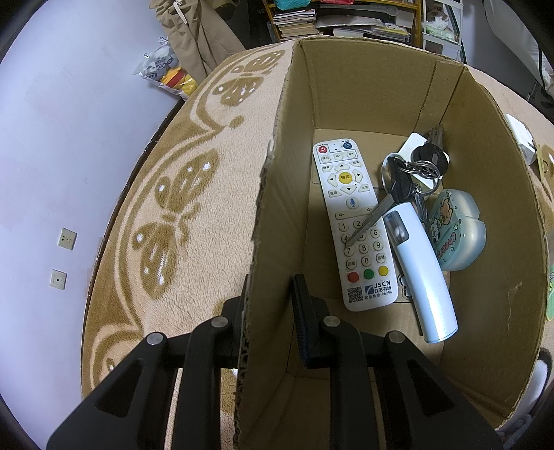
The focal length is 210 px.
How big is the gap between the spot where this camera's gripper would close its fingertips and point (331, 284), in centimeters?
5.3

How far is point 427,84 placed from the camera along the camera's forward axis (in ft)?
0.372

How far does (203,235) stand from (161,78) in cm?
100.5

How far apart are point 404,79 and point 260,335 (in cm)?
20.3

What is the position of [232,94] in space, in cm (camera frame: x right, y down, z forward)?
(-6.9, -22.0, 30.4)

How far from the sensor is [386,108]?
6.18 inches

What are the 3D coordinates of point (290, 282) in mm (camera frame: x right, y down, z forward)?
(9, 32, 120)

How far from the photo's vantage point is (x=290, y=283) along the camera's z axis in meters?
0.120

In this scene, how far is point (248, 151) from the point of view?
234 mm

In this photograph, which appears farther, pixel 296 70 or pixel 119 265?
pixel 119 265

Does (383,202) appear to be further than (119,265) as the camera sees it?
No

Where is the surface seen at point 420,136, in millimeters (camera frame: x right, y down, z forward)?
(137, -84, 153)

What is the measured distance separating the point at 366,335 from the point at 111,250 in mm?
361

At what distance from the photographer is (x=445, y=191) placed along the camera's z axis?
0.117 metres

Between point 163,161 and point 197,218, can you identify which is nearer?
point 197,218

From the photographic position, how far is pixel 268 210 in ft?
0.258

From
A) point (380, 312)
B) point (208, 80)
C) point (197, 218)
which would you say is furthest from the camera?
point (208, 80)

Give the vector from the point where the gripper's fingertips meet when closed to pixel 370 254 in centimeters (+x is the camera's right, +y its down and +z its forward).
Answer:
(7.0, -1.4, 1.2)

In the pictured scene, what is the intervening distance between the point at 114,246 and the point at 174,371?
0.300 m

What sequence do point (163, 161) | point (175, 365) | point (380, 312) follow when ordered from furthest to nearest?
point (163, 161)
point (380, 312)
point (175, 365)

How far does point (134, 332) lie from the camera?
0.661 ft

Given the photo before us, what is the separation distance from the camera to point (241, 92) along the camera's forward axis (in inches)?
11.65

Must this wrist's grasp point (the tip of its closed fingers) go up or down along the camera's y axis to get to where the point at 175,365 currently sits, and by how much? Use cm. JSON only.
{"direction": "down", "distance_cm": 1.8}

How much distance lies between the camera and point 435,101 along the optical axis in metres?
0.126

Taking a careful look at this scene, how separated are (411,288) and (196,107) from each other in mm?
412

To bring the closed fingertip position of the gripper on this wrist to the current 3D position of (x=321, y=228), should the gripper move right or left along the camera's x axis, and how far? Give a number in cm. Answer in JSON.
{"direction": "right", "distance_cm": 3.9}

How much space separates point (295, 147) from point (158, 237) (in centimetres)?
20.9
